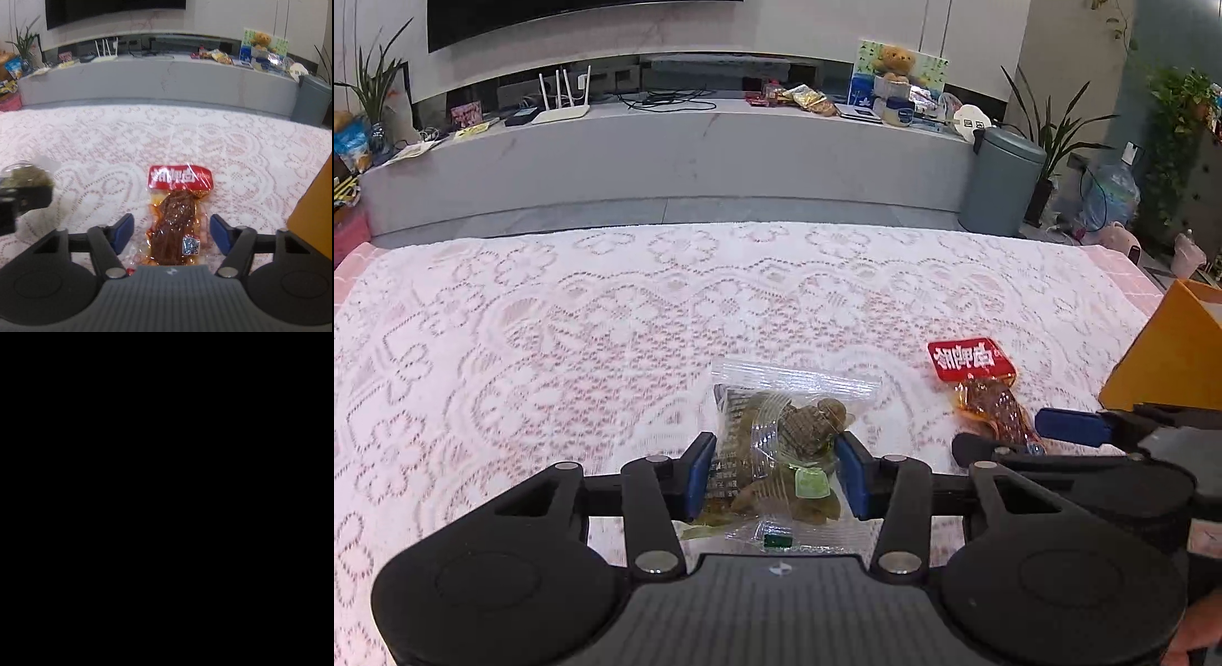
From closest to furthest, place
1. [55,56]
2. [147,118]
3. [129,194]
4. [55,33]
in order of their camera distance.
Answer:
[129,194]
[147,118]
[55,33]
[55,56]

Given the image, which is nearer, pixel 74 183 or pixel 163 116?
pixel 74 183

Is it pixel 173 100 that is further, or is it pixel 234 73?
pixel 173 100

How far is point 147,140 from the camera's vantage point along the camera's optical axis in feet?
0.87

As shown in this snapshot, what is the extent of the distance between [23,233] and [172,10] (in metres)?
1.54

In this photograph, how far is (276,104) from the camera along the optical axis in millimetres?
1184

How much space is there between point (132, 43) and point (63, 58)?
720 mm

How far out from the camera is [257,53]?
3.574 ft

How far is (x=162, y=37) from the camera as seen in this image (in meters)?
1.30

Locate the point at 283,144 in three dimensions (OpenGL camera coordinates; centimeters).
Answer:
(18.7, 3.6, -26.4)

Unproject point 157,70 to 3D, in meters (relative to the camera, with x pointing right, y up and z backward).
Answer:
(-0.059, 0.658, -1.196)

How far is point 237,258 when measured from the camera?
0.205 feet

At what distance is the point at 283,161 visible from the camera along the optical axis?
0.760 ft

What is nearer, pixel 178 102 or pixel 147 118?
pixel 147 118

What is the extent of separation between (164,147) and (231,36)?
1404 mm

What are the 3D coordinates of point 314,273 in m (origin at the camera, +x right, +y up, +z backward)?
(0.048, -0.034, -0.041)

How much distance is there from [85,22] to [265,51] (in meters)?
1.44

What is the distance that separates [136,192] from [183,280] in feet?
0.50

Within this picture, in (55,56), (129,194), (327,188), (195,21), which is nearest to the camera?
(327,188)

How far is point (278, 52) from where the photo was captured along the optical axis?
110.0 centimetres

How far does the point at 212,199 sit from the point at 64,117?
318 mm

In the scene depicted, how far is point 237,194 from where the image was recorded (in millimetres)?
192

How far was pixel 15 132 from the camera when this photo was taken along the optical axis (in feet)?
1.01
